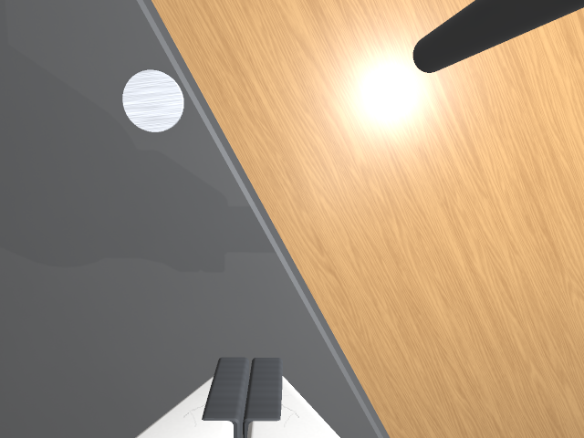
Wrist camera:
What distance is the coin at (152, 100) from the camera at?
Answer:
169 mm
Is it more than 3000 mm from the camera to the surface at (411, 160)?
Answer:
no
Going by depth from the camera, is the surface at (165, 233) the nearer one relative to the surface at (495, 230)?
Answer:
yes
Checking: how far is the surface at (378, 398) from the coin at (152, 100)?
Answer:
1227 mm
If I'm looking through this camera, how far away is the surface at (79, 249)?
Answer:
183 mm
If I'm looking through this camera, how far away is the surface at (378, 398)?
Answer:
1194 mm
Now find how far the surface at (239, 337) is from the surface at (79, 249).
Answer:
86 mm
